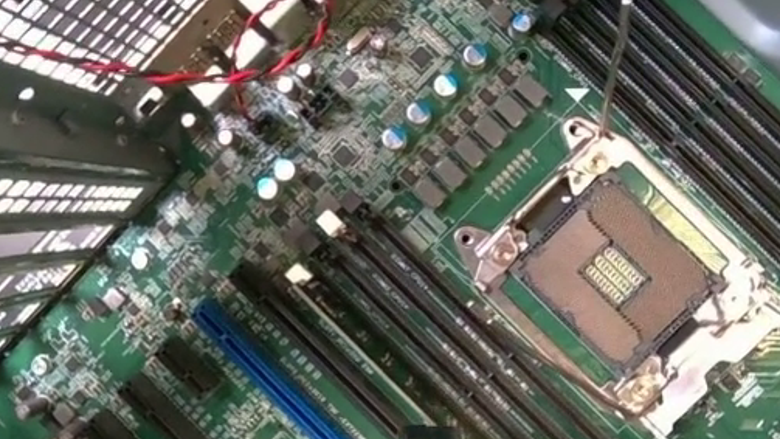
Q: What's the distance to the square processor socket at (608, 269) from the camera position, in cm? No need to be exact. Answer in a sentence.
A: The distance from the camera to the square processor socket at (608, 269) is 22 cm.
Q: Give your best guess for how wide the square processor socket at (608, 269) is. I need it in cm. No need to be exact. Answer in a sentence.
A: From the image, the width of the square processor socket at (608, 269) is estimated at 6 cm.
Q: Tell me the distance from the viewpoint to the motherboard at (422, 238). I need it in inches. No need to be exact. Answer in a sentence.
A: The motherboard at (422, 238) appears at a camera distance of 9 in.
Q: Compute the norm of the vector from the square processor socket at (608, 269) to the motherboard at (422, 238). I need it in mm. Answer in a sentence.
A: From the square processor socket at (608, 269) to the motherboard at (422, 238) it is 69 mm.
